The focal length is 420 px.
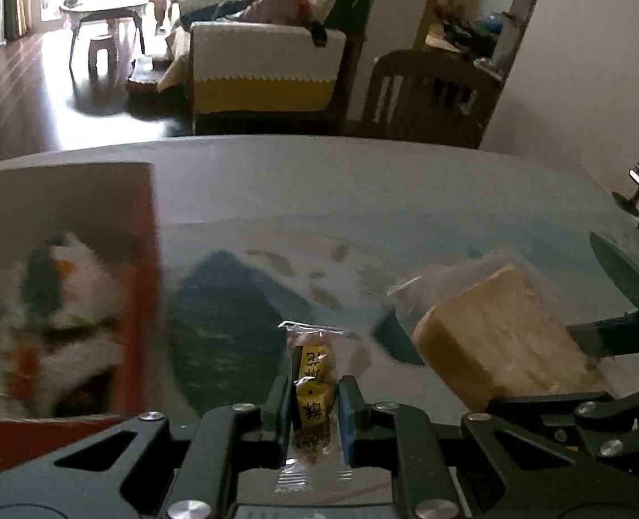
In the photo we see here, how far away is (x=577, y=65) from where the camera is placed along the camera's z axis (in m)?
0.897

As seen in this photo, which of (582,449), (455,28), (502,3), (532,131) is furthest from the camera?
(502,3)

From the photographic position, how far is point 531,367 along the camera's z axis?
0.533ft

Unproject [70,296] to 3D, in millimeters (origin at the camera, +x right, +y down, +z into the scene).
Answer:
(-164, 22, 244)

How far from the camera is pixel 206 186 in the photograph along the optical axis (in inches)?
18.58

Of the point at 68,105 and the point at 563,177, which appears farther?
the point at 68,105

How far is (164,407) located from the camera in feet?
0.907

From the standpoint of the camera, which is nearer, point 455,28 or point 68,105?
point 68,105

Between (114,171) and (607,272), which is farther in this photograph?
(607,272)

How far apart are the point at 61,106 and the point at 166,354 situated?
253.8cm

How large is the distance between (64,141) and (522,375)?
7.562 feet

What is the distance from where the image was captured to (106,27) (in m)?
3.353

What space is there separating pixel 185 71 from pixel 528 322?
6.353 feet

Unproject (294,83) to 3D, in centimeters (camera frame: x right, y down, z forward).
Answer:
(-11.6, -82.9, 186.9)

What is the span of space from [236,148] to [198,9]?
7.003 ft

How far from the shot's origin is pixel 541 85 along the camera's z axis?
1031 mm

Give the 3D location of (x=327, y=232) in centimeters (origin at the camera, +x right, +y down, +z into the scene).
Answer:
(0.9, -2.9, 45.3)

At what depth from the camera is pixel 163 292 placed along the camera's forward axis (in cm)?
35.2

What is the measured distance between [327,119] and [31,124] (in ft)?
5.581

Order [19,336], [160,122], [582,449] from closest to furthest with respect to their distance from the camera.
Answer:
[582,449] → [19,336] → [160,122]

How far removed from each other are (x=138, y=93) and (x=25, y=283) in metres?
2.328

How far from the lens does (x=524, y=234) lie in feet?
1.778

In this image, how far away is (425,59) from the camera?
1087 millimetres
